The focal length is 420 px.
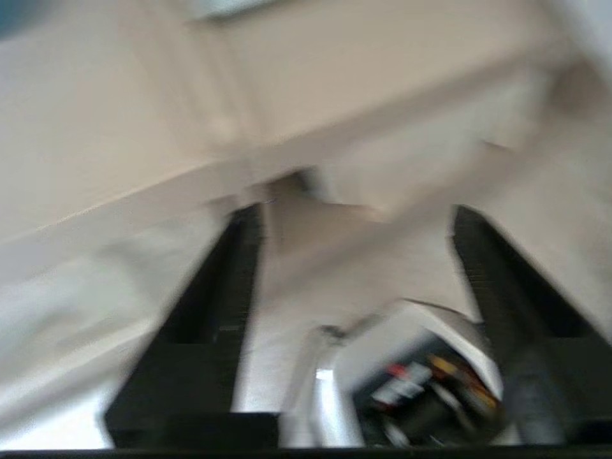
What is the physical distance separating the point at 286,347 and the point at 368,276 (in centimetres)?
29.0

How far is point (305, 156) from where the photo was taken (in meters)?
0.452

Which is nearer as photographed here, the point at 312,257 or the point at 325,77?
the point at 325,77

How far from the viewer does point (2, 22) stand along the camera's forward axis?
1.305 ft

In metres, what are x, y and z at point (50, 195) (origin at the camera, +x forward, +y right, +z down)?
(0.361, -0.217, -0.029)

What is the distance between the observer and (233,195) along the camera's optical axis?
45.8 centimetres

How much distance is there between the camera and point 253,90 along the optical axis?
40.0 cm

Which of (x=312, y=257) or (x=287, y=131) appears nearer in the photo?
(x=287, y=131)

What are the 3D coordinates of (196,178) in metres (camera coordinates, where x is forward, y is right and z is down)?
(0.391, -0.101, -0.048)

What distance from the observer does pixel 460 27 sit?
43.7 centimetres

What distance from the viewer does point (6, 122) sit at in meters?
0.382

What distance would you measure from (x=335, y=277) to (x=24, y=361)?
696 millimetres

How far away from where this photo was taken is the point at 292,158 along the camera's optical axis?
17.38 inches

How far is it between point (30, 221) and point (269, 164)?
21.9 cm

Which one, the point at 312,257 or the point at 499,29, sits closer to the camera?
the point at 499,29

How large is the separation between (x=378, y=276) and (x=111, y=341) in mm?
635

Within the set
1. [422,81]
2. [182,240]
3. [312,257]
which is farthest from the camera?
[312,257]

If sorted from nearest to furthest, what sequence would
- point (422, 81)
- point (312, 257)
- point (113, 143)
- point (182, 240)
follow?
point (113, 143) < point (422, 81) < point (182, 240) < point (312, 257)

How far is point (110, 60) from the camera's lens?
0.405m

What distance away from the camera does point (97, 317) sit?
753 millimetres

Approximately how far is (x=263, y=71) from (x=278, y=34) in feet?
0.153

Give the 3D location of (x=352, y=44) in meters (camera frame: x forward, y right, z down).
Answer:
(0.422, 0.048, -0.189)

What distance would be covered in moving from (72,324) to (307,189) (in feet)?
1.688
